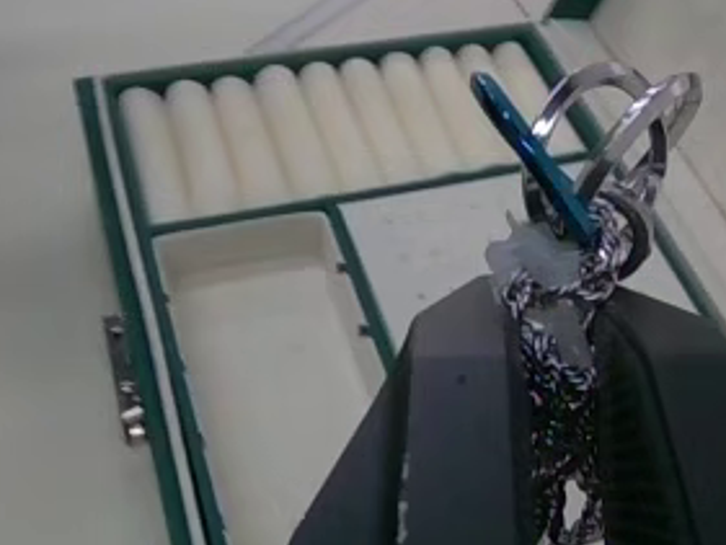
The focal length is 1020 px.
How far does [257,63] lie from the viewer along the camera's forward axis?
341 millimetres

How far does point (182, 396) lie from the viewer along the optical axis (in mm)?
260

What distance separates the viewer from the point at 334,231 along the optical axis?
299mm

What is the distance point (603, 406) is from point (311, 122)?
252 mm

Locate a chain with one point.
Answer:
[549, 383]

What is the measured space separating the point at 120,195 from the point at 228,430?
0.080m

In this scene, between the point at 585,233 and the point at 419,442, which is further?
the point at 585,233

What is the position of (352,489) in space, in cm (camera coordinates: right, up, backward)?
(-0.1, -1.5, -7.2)

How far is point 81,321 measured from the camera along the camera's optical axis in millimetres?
346

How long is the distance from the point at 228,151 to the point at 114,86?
1.74 inches

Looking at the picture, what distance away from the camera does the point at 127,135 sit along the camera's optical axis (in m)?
0.320

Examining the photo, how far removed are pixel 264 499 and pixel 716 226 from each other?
0.166m

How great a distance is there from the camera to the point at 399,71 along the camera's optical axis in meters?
0.346

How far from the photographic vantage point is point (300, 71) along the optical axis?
0.344 m

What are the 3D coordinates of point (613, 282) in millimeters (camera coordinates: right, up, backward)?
(24, -1, -94)

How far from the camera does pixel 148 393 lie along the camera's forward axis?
26.5 centimetres

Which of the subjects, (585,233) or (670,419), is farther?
(585,233)
